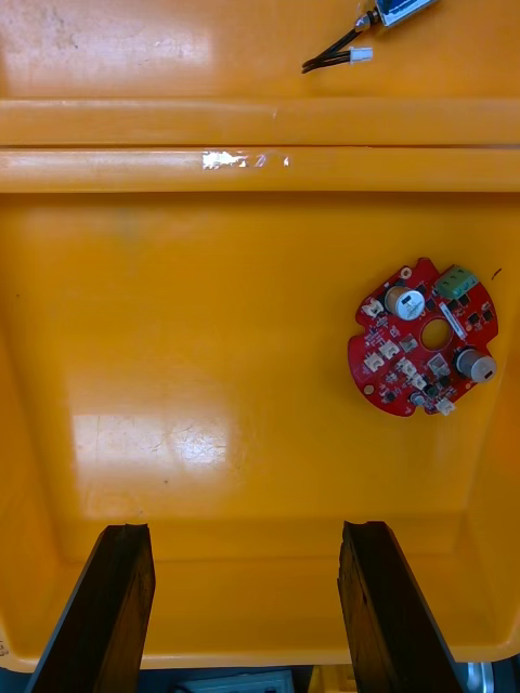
Input: Tell me the distance from the viewpoint to the point at 290,512.
A) 30 cm
B) 53 cm
Output: A
Input: What's the as-the-crow-flies distance from the point at 64,106 to the point at 290,512?
A) 13 cm
B) 28 cm
Output: B
Input: Guess how far the point at 480,184 is from the lens.
A) 27 cm
B) 45 cm
C) 16 cm
D) 9 cm
Output: C
Input: How far into the scene is the point at 284,462, counting from the camera?
A) 17 cm
B) 29 cm
Output: B
